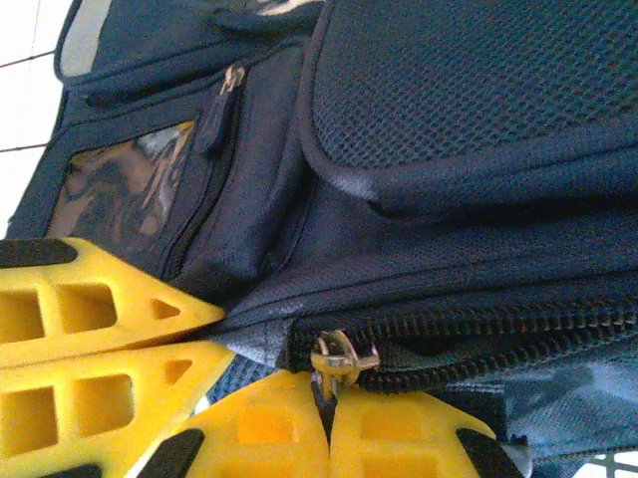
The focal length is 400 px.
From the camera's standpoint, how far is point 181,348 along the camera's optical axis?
8.8 centimetres

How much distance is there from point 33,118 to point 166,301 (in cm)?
42.8

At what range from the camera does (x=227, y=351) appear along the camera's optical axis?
0.304ft

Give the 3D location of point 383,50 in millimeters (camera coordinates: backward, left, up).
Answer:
(-94, -15, 46)

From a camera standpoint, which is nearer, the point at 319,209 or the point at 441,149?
the point at 441,149

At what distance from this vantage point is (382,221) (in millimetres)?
94

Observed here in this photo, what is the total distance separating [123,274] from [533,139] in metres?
0.087

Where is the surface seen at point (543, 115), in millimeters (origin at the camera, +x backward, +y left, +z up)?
(-67, -39, 22)

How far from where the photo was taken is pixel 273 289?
89 mm

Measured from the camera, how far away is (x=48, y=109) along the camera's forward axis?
39.2 centimetres

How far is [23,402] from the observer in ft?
0.236

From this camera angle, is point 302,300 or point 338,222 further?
point 338,222

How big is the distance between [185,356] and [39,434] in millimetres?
29

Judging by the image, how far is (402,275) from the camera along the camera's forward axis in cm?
7.4

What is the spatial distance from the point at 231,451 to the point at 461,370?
4.0 centimetres

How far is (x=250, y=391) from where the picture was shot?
76mm

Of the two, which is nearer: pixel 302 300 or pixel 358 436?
pixel 358 436

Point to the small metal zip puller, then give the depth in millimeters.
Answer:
[339,357], 72 millimeters
